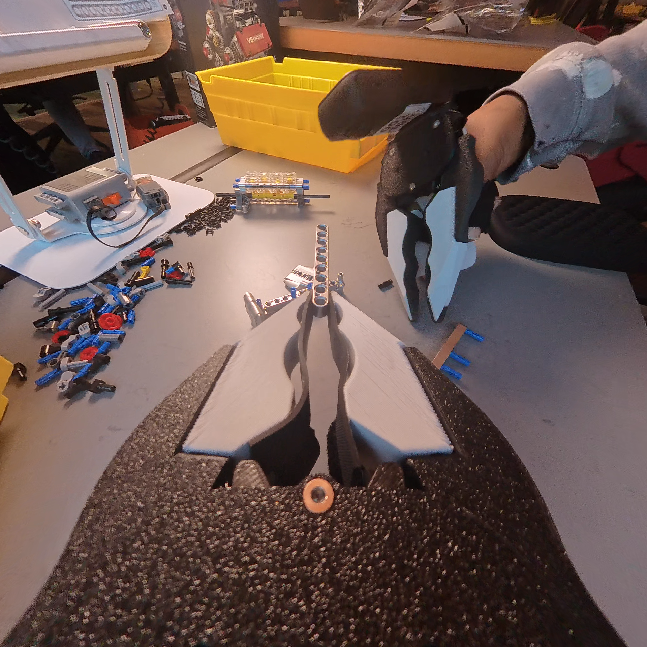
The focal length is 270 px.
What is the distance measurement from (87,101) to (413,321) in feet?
11.948

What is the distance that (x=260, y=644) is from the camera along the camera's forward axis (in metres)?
0.037

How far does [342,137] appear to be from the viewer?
19.2 centimetres

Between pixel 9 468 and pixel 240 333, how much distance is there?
16.2cm

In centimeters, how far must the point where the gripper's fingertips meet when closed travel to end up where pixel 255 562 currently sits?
12.2

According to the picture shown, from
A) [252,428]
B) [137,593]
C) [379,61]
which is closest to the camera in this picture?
[137,593]

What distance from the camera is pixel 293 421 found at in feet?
0.231

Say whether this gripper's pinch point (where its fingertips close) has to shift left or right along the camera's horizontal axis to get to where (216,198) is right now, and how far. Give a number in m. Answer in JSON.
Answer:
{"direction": "left", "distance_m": 0.151}

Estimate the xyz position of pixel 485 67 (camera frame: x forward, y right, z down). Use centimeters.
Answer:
(48.6, 28.9, -45.7)

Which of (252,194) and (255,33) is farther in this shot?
(255,33)

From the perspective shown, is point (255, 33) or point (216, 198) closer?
point (216, 198)

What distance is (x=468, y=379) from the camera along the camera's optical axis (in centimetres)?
21.4

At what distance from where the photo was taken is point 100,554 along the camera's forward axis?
47 mm

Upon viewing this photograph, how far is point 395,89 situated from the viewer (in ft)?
0.583

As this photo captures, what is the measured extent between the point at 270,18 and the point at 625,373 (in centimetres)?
77.9

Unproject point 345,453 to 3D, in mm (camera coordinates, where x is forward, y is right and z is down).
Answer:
(174, 14, 84)

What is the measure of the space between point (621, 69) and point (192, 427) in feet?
1.238

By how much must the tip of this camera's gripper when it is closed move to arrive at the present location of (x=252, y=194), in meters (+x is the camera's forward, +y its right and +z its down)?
(0.208, -0.095, -0.157)

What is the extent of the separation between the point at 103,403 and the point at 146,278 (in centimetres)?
12.5

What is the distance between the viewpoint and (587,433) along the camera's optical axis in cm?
18.9

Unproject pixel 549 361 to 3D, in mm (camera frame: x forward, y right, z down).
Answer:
(226, 189, 31)

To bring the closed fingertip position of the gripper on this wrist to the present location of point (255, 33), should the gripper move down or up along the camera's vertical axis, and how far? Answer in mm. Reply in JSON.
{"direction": "up", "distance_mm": 544}

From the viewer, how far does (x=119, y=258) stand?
290 mm

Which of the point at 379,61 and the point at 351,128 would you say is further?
the point at 379,61

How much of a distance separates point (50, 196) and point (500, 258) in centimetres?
50.8

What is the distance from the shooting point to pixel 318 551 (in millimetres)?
45

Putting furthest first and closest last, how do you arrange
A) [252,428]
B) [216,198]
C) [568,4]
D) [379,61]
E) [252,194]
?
[568,4]
[379,61]
[216,198]
[252,194]
[252,428]
